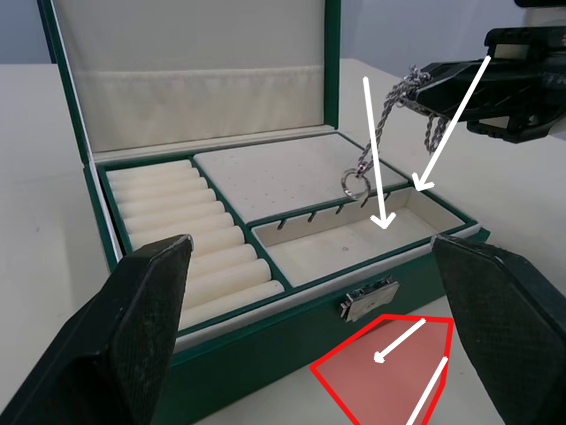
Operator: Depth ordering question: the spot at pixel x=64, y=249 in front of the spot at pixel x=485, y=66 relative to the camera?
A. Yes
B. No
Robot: B
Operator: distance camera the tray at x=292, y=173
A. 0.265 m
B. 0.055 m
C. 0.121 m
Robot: A
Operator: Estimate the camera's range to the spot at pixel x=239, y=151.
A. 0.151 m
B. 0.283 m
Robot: B
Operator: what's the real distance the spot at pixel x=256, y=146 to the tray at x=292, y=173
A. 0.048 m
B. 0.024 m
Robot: A
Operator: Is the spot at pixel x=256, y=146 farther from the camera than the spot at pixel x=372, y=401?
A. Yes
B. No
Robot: A
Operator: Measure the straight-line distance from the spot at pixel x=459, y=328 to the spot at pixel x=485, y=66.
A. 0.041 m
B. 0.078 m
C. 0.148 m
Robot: C
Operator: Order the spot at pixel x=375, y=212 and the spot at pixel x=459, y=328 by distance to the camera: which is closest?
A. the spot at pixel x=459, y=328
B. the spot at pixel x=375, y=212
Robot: A
